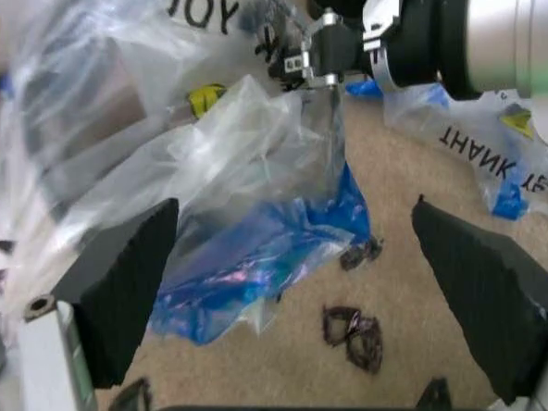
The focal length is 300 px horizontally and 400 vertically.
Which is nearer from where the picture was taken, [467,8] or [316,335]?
[467,8]

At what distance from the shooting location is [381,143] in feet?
2.039

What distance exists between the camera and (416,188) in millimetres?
572

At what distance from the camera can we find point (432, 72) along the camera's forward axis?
205mm

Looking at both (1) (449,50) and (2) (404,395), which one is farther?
(2) (404,395)

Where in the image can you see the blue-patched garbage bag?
[252,216]

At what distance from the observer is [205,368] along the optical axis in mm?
481

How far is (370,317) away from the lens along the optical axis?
18.99 inches

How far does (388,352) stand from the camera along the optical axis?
45.8 centimetres

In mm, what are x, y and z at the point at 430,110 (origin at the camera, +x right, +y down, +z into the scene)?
(302, -137, 583)

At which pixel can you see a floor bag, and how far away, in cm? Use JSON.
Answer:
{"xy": [493, 160], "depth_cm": 52.7}

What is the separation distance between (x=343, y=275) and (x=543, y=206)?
13.62 inches

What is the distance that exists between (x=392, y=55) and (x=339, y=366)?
35.9 centimetres

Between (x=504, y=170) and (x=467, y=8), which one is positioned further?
(x=504, y=170)

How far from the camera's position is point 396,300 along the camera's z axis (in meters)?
0.489

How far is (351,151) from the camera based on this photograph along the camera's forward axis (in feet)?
2.033

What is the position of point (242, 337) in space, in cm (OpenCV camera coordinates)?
(-5.0, 16.2, 49.2)

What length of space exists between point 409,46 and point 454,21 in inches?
1.09

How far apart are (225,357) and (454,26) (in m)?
0.441
